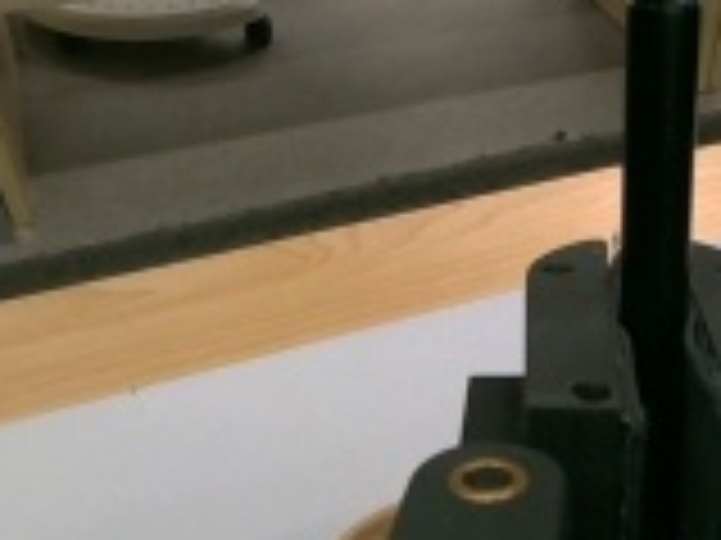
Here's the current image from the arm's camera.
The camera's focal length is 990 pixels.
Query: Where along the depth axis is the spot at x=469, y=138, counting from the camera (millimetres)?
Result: 1656 mm
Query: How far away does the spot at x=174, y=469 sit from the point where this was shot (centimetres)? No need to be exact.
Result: 35 cm
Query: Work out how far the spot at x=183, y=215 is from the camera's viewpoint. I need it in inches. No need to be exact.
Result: 60 in
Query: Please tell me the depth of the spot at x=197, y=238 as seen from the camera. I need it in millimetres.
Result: 1487 mm
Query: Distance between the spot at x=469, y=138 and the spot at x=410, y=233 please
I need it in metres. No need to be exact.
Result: 1.20 m
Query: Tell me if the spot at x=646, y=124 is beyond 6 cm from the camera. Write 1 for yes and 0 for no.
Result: 1
